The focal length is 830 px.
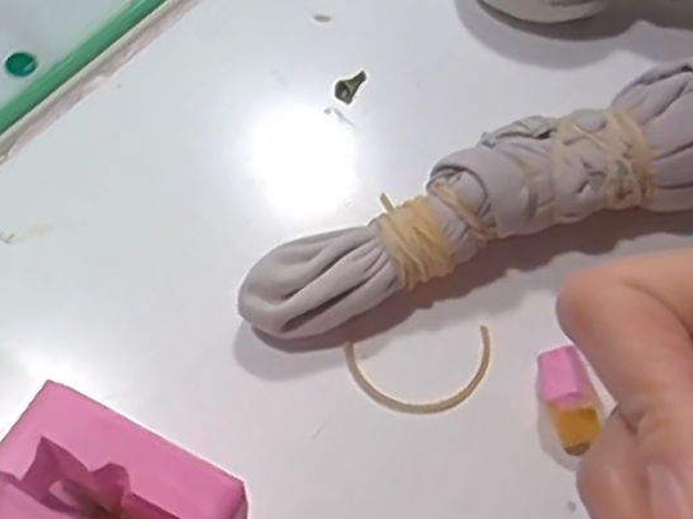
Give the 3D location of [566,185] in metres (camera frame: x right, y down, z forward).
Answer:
(0.068, -0.023, 0.258)

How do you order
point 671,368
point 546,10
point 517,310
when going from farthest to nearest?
1. point 546,10
2. point 517,310
3. point 671,368

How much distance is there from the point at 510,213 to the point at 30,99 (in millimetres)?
172

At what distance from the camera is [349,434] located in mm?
255

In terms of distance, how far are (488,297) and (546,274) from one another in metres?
0.022

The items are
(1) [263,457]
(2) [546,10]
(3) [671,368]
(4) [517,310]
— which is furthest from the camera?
(2) [546,10]

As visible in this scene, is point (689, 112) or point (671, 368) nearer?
point (671, 368)

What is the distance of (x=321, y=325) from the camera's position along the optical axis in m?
0.255

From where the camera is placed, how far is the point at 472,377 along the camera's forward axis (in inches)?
10.38

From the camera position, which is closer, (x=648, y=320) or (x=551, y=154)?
(x=648, y=320)

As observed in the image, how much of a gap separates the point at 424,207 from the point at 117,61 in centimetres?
13.3

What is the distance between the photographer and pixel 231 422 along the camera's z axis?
25.3 centimetres

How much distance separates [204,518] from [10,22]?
206 millimetres

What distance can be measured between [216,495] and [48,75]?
0.181 m

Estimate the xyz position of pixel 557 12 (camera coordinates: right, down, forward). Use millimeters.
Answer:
(79, -93, 307)

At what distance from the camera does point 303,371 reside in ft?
0.858

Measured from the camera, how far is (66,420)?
18.2 centimetres

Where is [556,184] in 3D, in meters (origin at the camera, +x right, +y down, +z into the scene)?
(0.065, -0.024, 0.259)

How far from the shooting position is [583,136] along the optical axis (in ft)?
0.865

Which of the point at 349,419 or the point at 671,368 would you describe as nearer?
the point at 671,368

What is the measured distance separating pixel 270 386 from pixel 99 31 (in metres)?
0.147

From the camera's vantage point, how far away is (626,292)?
14.5 cm

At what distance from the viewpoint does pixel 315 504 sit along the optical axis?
245 mm
